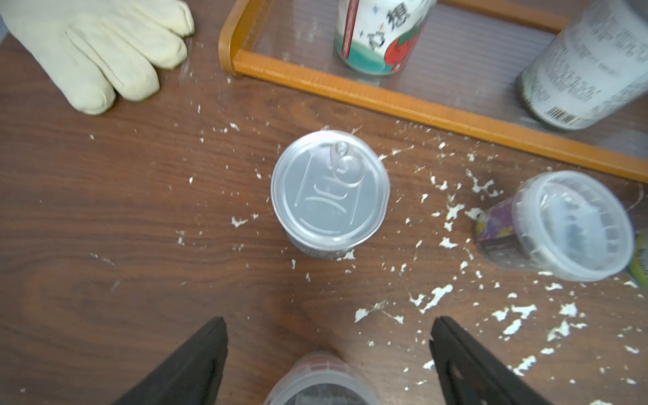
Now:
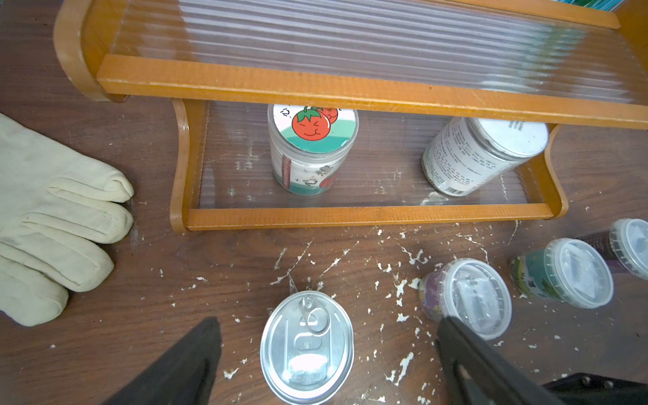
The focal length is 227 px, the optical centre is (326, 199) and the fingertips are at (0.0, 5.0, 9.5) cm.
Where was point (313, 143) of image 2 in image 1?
out of view
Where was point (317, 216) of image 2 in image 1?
[373, 94]
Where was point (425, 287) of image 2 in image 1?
[487, 217]
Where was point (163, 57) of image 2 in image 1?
out of view
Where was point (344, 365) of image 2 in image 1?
[367, 225]
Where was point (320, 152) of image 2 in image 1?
out of view
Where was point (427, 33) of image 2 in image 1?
out of view
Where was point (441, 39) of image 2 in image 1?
out of view
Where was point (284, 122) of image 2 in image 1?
out of view
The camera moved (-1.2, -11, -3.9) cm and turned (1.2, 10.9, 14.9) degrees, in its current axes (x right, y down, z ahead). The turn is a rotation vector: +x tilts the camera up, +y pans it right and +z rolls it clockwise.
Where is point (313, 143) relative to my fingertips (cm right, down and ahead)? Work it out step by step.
Match in image 1: out of view, so can't triangulate
Estimated depth: about 19.6 cm
Right of the camera: about -1.1 cm
Down from the camera: about -4.6 cm
Offset = (right, down, depth) - fingertips = (-1.1, -4.6, 19.6) - (0.0, 5.0, 9.5) = (-1.1, -9.6, 10.1) cm
Is that point where the fingertips would close? no
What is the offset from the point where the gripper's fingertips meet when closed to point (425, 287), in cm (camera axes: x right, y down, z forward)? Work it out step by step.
Match in image 1: (487, 217)
Lens distortion: small
With the camera's turn undone = (487, 217) rotated by (-1.2, -10.9, -14.9) degrees = (429, 187)
Shift in y = 187 - 287 = -100 px
Pixels from centre = 187 - 199 = -12 px
Depth = (focal length * move down - pixels from centre * move ahead) / shift = (227 * (-11) - (-12) * (-3.9)) / (-100) = (-2497 - 46.8) / (-100) = -2543.8 / (-100) = 25.4 cm
Right of the camera: about 11.1 cm
Down from the camera: about 9.2 cm
Offset = (right, down, depth) - fingertips = (11.1, 9.2, 25.4) - (0.0, 5.0, 9.5) = (11.1, 4.2, 15.9) cm
Is that point where the fingertips would close? no
